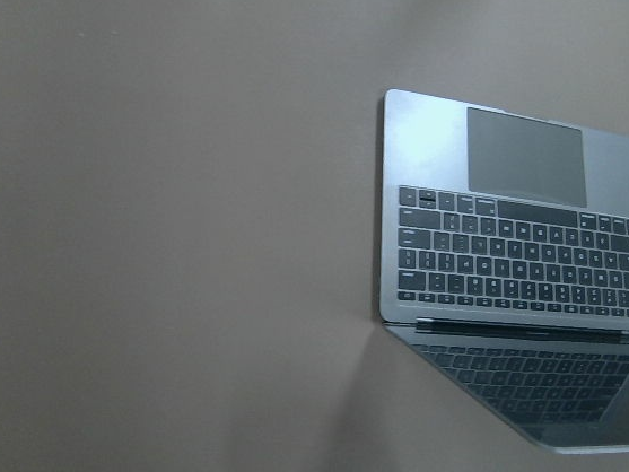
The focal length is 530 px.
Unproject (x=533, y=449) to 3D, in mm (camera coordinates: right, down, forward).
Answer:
(194, 190, 456)

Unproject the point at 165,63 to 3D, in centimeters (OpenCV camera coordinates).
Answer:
(-12.1, -14.0, 43.5)

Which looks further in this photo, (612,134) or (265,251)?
(612,134)

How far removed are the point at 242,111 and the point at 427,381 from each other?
277mm

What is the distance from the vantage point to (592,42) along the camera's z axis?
1.916 feet

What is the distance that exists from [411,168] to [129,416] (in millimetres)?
304

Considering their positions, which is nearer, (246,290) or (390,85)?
(246,290)

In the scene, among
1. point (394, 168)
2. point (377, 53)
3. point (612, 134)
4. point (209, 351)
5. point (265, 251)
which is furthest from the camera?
point (612, 134)

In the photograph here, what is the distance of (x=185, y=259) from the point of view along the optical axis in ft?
1.332

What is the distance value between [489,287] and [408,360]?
0.334 feet

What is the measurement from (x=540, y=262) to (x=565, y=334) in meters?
0.070

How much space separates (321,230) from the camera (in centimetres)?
44.2

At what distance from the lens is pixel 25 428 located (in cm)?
35.2

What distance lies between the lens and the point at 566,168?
0.523 meters

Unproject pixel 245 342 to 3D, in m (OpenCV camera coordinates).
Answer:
(-0.053, 0.082, 0.405)

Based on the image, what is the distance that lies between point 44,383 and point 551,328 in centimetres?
42.2

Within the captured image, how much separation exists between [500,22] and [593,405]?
412 mm

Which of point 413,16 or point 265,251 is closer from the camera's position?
point 265,251

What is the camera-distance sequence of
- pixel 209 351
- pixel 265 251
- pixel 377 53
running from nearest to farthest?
pixel 209 351, pixel 265 251, pixel 377 53

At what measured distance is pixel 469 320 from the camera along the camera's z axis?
456 mm

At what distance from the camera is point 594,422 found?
270 millimetres

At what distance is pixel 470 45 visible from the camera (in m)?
0.531

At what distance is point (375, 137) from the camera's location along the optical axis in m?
0.476
